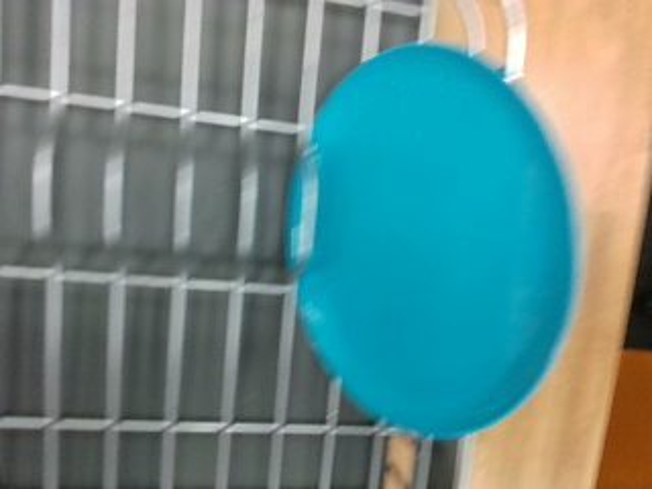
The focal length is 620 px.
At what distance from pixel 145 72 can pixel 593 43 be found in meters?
0.288

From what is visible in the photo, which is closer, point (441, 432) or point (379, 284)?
point (441, 432)

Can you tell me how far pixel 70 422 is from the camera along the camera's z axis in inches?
13.59

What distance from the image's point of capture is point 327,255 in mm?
337

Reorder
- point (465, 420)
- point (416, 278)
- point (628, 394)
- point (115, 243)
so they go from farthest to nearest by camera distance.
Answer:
point (628, 394)
point (115, 243)
point (416, 278)
point (465, 420)

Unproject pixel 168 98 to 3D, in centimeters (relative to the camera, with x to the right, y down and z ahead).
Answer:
(-9.0, -7.7, 33.5)

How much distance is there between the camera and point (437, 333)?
286 mm

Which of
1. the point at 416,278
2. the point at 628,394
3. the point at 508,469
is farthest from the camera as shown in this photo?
the point at 628,394

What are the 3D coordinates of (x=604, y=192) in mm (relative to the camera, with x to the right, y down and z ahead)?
(186, -35, 436)

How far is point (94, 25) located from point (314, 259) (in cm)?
16.5

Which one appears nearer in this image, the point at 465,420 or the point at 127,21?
the point at 465,420

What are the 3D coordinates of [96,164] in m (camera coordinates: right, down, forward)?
(-0.127, -0.042, 0.331)

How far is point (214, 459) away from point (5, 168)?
0.197 metres

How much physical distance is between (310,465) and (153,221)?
17.2cm

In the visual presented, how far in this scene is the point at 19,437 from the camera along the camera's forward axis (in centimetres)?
34.2

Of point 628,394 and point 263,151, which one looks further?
point 628,394

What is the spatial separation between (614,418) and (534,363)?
122.9cm

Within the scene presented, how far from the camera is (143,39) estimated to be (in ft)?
1.074

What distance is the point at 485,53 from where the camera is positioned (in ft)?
1.307

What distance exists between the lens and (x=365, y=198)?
1.037 feet

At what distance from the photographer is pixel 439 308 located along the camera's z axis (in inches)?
11.21

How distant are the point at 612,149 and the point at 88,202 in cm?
33.9

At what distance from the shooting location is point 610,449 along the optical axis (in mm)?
1321
